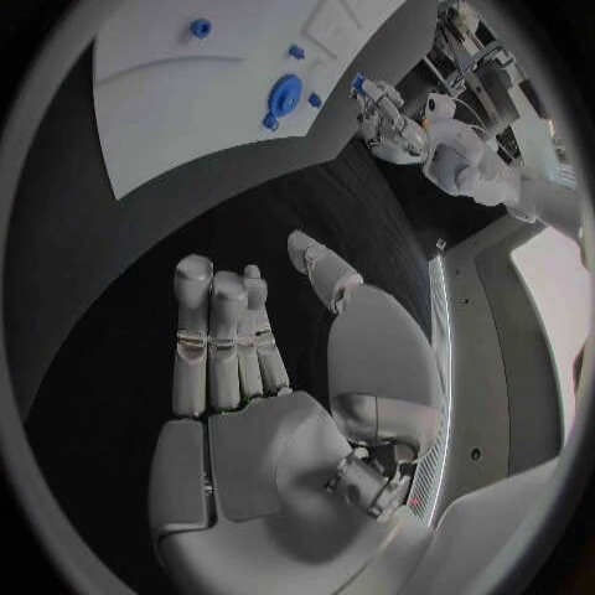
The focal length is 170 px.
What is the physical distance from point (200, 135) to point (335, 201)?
1123 millimetres

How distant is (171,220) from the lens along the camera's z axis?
0.215 metres

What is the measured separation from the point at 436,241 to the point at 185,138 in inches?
147.32

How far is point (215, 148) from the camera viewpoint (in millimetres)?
179

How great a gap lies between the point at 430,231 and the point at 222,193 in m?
3.562

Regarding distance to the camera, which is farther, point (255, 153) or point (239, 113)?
point (255, 153)

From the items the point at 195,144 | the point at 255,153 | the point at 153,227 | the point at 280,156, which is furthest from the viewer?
the point at 280,156

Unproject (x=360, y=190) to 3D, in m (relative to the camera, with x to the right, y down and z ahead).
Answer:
(0.674, -0.847, 1.452)

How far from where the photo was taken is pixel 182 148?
139 mm

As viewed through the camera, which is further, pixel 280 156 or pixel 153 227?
pixel 280 156

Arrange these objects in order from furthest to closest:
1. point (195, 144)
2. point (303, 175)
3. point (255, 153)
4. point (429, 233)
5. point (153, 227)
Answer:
point (429, 233) → point (303, 175) → point (255, 153) → point (153, 227) → point (195, 144)

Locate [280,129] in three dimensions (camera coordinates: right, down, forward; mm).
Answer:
(-21, -248, 249)

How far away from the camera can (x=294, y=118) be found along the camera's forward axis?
247 mm

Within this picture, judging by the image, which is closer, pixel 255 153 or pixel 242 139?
pixel 242 139

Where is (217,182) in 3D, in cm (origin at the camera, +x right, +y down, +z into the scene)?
(-13.0, -15.9, 24.9)

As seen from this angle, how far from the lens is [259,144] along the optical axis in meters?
0.253

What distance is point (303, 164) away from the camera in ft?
1.554

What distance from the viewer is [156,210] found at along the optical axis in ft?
0.571

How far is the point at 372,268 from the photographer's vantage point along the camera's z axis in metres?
1.146

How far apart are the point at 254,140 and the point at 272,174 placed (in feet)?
0.528

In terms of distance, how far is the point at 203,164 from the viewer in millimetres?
191

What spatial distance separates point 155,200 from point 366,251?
125.7 centimetres

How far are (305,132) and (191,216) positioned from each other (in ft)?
0.956
